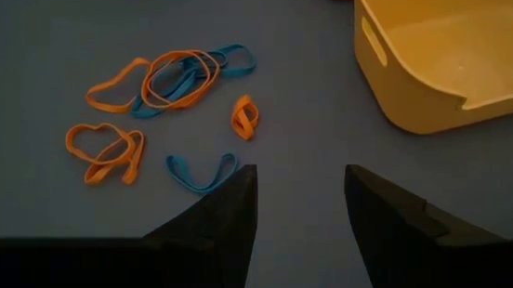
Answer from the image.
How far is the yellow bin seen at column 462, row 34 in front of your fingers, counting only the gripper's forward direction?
0.211 m
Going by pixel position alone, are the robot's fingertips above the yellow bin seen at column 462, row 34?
no
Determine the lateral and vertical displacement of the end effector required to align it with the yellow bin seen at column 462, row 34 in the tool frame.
right 0.172 m; up 0.035 m
